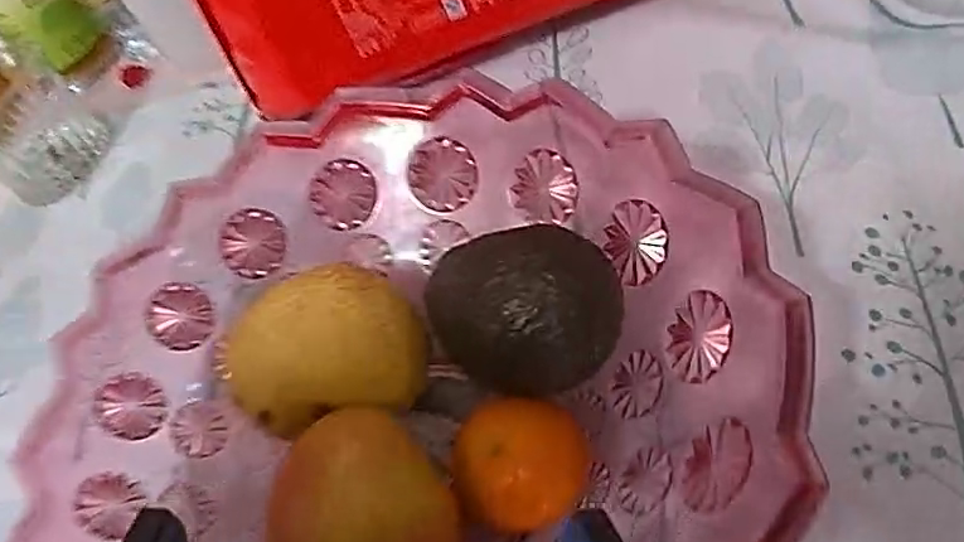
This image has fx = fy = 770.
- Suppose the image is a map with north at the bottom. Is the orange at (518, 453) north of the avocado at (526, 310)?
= yes
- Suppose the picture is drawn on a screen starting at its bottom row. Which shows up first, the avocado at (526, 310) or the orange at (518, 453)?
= the orange
